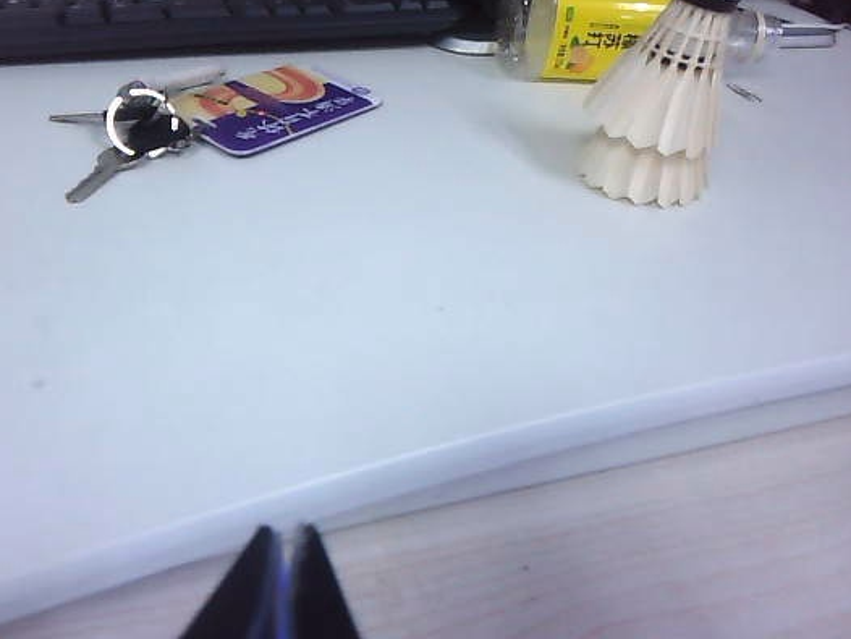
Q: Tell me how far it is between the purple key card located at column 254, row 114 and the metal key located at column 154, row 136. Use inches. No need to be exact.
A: 2 in
